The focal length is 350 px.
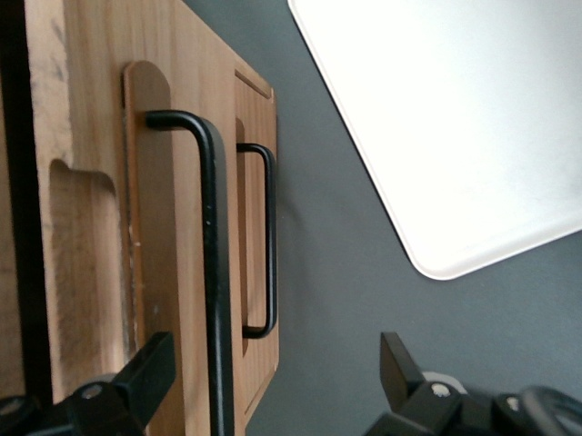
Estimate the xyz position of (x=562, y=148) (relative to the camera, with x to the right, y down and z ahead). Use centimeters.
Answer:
(27.2, -7.1, 35.2)

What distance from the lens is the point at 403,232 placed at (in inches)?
15.60

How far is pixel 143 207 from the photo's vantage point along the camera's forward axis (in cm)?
15.4

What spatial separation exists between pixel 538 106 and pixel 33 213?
428mm

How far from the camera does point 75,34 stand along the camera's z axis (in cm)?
12.3

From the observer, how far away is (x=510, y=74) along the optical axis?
0.36 meters

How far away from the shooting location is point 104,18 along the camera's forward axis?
13.7 cm

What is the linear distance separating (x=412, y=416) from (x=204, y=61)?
222mm

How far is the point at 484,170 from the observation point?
37.1 centimetres

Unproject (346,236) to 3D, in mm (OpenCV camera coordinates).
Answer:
(60, 21, 416)

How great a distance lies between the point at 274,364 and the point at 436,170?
300 millimetres

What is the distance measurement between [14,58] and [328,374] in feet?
1.41

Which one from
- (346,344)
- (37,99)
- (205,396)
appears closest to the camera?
(37,99)

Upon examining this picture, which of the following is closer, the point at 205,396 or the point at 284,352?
the point at 205,396

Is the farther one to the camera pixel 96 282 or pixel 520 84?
pixel 520 84

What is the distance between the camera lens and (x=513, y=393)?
390 mm

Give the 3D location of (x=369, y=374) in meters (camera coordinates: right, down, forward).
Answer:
(0.091, 0.192, 0.428)

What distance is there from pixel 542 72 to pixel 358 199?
0.733 feet

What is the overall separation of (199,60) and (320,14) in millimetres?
234

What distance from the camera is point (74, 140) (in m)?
0.12

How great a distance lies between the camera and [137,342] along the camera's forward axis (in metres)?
0.15

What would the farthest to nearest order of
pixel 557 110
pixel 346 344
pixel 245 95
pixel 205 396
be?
pixel 346 344 > pixel 557 110 > pixel 245 95 > pixel 205 396

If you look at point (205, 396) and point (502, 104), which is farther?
point (502, 104)
